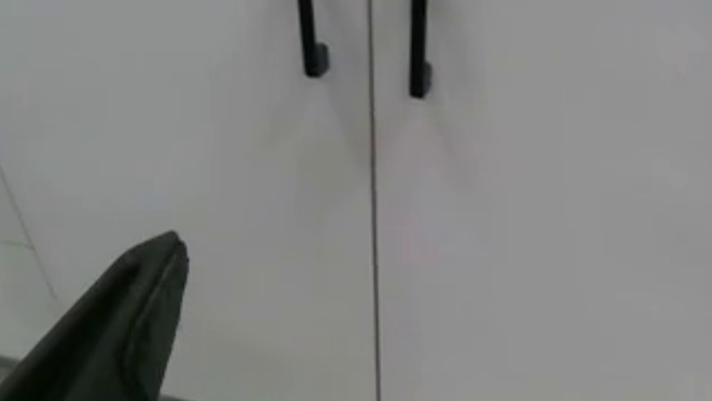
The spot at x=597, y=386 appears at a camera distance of 65 centimeters.
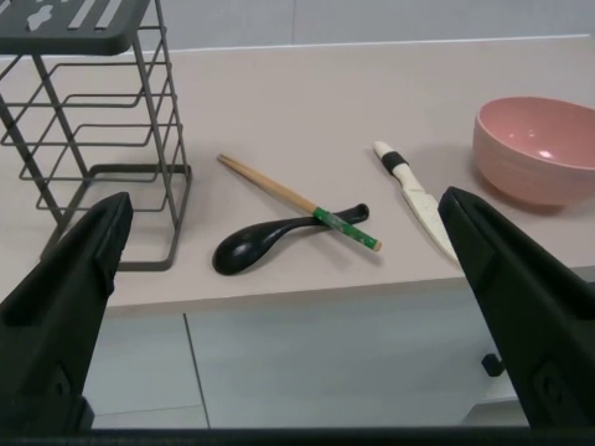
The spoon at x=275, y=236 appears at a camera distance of 36 centimeters.
